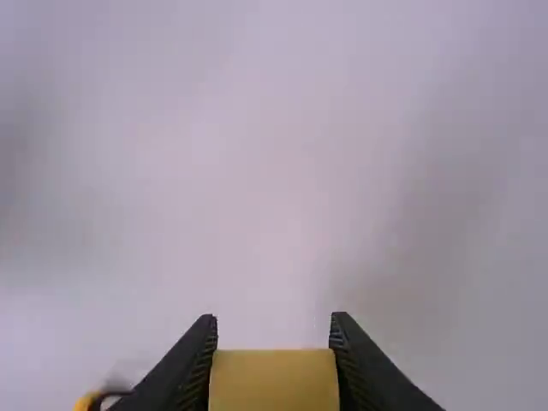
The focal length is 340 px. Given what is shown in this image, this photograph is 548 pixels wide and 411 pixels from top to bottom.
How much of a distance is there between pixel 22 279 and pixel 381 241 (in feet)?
0.871

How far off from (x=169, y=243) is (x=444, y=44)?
18.8 cm

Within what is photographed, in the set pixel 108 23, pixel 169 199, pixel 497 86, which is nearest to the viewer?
pixel 497 86

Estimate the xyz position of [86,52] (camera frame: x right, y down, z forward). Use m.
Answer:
(-0.140, -0.117, 0.248)

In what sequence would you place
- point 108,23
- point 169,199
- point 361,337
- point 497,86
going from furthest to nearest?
point 108,23
point 169,199
point 497,86
point 361,337

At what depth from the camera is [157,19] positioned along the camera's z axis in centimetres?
22.7

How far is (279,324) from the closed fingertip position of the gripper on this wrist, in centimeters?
9.1

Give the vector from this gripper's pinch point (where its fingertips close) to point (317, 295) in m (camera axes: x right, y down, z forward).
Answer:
(0.021, 0.010, 0.081)

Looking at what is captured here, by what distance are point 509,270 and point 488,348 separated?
0.118 feet

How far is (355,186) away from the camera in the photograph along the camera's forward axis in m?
0.173

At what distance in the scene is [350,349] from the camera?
2.79 inches

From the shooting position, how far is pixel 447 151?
159mm

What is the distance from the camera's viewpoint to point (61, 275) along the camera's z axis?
242 millimetres

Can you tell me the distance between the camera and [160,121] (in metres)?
0.220

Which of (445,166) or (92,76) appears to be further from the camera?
(92,76)

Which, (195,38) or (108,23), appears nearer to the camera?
(195,38)

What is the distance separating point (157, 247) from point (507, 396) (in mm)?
198

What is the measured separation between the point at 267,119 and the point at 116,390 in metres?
0.198

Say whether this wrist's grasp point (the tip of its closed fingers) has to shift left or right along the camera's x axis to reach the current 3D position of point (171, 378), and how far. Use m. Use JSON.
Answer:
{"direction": "left", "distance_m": 0.019}

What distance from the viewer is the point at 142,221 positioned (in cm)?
21.9

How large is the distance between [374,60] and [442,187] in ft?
0.245

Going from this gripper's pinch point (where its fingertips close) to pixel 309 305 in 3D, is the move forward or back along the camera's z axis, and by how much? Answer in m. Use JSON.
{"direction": "forward", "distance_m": 0.082}

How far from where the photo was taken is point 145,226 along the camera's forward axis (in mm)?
218

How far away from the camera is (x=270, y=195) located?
18.9 centimetres

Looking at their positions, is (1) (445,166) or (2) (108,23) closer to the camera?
(1) (445,166)

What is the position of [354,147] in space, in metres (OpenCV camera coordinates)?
(0.041, -0.032, 0.175)

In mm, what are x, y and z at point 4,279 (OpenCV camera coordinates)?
(-214, 55, 263)
